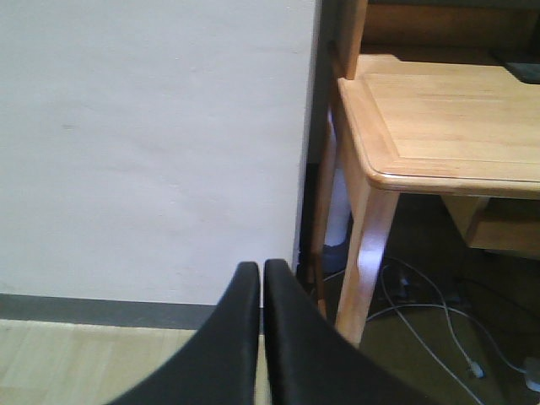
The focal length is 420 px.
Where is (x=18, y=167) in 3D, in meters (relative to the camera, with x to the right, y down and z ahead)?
(-0.508, -0.036, 0.884)

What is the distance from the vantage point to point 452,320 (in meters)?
1.25

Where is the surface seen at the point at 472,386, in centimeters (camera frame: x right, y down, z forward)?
(54.3, 51.8, 108.5)

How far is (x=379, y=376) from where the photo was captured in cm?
6.6

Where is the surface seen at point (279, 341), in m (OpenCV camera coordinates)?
(0.004, 0.030, 0.080)

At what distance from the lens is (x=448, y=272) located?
1402mm

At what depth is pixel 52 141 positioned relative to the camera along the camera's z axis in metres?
0.84

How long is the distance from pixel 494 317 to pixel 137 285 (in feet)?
3.41

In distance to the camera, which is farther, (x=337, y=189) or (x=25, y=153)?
(x=337, y=189)

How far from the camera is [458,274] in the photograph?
1.40 metres

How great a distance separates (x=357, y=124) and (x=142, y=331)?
0.86 m

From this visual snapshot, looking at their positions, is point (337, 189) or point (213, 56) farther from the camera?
point (337, 189)

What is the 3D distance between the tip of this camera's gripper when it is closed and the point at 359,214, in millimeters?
478

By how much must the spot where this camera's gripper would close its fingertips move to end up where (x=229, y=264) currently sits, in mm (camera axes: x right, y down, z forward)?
(-75, 164, 898)

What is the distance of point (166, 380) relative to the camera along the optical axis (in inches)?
2.54

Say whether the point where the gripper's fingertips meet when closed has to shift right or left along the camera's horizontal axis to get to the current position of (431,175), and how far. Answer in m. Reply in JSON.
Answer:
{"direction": "right", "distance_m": 0.202}

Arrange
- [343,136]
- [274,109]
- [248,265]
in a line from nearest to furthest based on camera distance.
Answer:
1. [248,265]
2. [343,136]
3. [274,109]

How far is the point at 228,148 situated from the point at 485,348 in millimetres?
937

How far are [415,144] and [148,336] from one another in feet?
2.95

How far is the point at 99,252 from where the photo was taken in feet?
3.34

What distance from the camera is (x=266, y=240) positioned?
0.96m

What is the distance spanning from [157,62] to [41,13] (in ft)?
0.65

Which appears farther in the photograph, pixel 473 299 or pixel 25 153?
pixel 473 299

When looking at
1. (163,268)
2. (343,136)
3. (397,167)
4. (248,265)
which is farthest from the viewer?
(163,268)

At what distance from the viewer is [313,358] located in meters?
0.07

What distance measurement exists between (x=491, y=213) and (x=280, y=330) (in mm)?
547

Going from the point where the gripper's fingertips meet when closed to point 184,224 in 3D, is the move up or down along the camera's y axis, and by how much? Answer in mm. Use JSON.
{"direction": "down", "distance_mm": 59}
